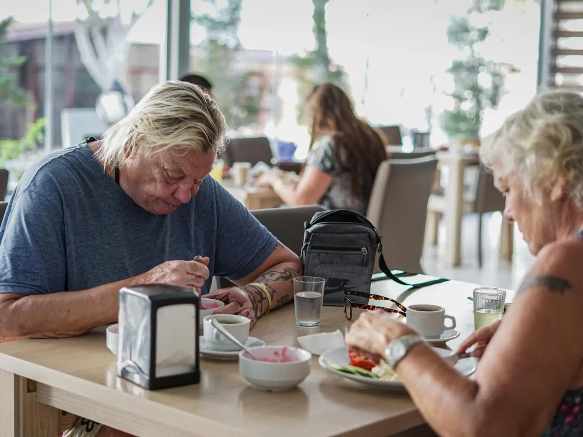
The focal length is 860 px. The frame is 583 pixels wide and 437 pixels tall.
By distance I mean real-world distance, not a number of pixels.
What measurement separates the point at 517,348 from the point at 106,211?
0.99m

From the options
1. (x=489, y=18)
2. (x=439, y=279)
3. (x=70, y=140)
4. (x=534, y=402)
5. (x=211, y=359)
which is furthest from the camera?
(x=489, y=18)

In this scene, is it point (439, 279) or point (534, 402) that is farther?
point (439, 279)

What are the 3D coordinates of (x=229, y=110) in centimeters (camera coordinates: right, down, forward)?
(-48, -83, 662)

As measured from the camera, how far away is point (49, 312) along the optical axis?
1545mm

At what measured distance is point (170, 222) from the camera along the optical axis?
6.32 ft

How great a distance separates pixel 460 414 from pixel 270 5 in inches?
228

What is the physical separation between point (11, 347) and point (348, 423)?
0.65 meters

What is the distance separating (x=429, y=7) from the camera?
24.9 feet

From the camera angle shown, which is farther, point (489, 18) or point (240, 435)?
point (489, 18)

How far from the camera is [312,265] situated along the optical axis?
6.36 feet

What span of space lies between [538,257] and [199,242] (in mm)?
985

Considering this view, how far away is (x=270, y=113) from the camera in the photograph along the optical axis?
6.97 m

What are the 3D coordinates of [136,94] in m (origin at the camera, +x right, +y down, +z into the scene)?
(-1.05, -0.84, 5.81)

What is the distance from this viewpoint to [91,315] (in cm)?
156

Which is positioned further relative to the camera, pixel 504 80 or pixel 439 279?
pixel 504 80

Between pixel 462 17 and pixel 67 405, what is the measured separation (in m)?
6.97

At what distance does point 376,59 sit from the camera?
733 centimetres

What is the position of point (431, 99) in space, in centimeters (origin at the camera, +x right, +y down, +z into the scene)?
(127, -108, 774)

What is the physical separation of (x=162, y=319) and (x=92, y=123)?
4.46 m

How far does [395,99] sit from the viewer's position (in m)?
7.54

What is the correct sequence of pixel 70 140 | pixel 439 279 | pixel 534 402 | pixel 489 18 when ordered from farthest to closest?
pixel 489 18, pixel 70 140, pixel 439 279, pixel 534 402

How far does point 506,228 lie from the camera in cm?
604
